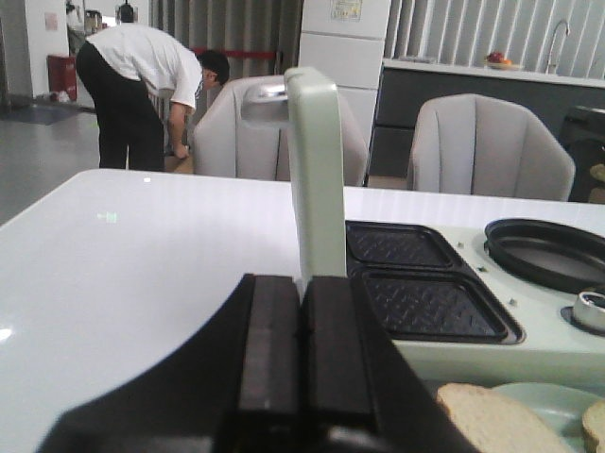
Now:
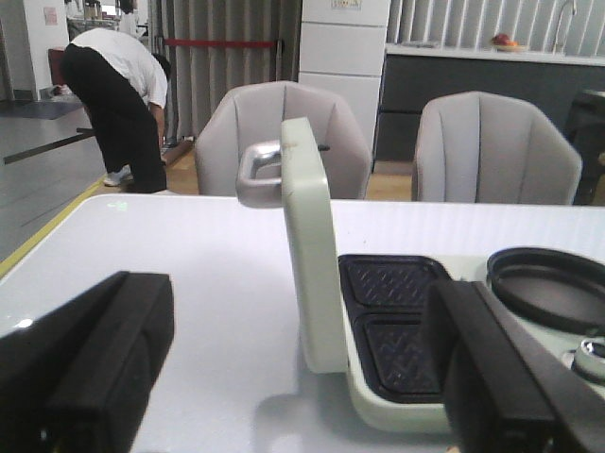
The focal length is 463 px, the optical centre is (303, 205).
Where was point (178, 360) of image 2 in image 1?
[168, 312]
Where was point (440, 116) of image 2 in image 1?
[436, 115]
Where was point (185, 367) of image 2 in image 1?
[175, 318]
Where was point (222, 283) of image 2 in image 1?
[215, 249]
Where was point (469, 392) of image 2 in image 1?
on the gripper
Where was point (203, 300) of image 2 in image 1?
[195, 262]
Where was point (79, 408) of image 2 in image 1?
on the gripper
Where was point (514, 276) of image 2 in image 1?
[512, 245]
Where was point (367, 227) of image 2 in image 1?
[363, 209]
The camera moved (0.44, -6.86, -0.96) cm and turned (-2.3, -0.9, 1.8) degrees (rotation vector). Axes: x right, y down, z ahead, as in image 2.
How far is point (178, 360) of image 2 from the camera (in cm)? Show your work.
Match in image 1: (168, 312)
Lens distortion: small
Corrected for the turn = (168, 312) rotated by (2.3, 0.9, -1.8) degrees = (180, 296)
Parallax in y = 296 - 360 = -64 px
Pixels from centre = 296 - 205 = 91 px
Depth = (focal length × move down - pixels from centre × move ahead) / parallax = (463 × (-6.86) - 91 × (-0.96)) / (-64) = (-3176.18 - (-87.36)) / (-64) = -3088.82 / (-64) = 48.3 cm
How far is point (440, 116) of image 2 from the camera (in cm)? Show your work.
Match in image 1: (436, 115)
Lens distortion: small
Corrected for the turn = (436, 115) rotated by (2.3, 0.9, -1.8) degrees = (442, 91)
Parallax in y = 91 - 116 = -25 px
Pixels from centre = 91 - 205 = -114 px
Depth = (focal length × move down - pixels from centre × move ahead) / parallax = (463 × (-6.86) - (-114) × (-0.96)) / (-25) = (-3176.18 - 109.44) / (-25) = -3285.62 / (-25) = 131.4 cm
